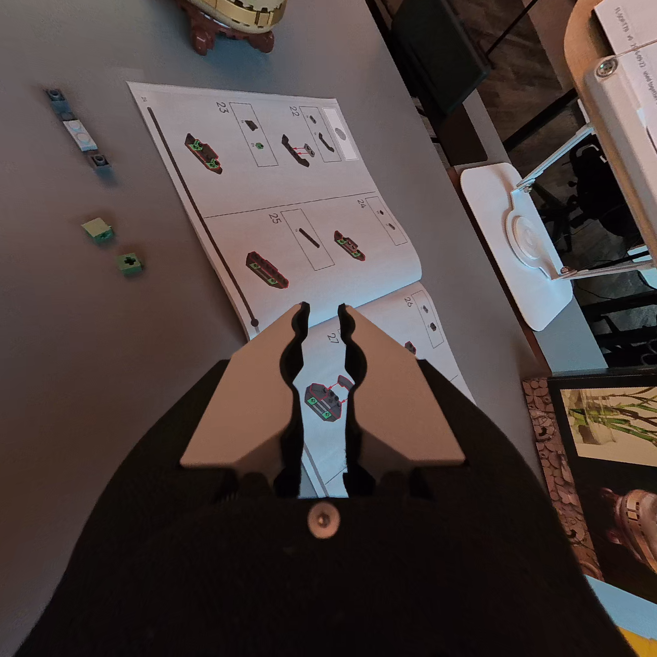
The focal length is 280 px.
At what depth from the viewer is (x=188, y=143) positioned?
19.0 centimetres

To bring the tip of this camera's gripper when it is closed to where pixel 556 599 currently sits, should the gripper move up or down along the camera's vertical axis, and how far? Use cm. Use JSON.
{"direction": "down", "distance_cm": 5.5}

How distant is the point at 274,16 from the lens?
198 millimetres

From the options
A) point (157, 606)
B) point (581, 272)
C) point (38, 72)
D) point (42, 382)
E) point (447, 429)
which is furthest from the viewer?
point (581, 272)

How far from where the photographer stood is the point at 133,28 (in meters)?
0.190

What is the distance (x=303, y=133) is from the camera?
0.241 m

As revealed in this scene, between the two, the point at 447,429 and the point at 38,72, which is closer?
the point at 447,429

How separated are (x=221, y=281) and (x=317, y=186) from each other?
12.2 centimetres

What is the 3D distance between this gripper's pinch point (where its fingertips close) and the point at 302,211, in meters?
0.105

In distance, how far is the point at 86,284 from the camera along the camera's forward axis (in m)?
0.147

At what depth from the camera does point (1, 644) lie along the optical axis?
0.109 meters

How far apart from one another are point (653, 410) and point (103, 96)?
46.2 centimetres

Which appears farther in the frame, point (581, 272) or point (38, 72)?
point (581, 272)

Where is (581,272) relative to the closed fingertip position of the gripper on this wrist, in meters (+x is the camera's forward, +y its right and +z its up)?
(0.210, 0.335, 0.061)

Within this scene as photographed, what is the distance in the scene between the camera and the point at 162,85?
0.191 metres

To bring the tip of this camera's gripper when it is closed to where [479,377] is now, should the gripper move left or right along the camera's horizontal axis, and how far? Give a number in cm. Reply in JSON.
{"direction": "right", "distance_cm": 15.5}

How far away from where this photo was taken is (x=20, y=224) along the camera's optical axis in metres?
0.140

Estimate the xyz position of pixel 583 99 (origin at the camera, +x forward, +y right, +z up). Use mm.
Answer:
(240, 223, 200)

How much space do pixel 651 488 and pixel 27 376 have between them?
435 millimetres

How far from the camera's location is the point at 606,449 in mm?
251

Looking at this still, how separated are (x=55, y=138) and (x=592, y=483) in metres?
0.486

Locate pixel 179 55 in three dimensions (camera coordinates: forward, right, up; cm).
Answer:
(20.2, -10.9, 20.0)

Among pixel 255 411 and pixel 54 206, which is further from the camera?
pixel 54 206

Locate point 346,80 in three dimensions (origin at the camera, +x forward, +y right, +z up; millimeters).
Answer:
(284, 18, 255)

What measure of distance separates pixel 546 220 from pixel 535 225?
1991 millimetres

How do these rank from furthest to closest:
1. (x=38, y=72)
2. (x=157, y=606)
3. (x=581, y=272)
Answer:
(x=581, y=272), (x=38, y=72), (x=157, y=606)

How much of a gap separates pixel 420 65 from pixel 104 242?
1.351ft
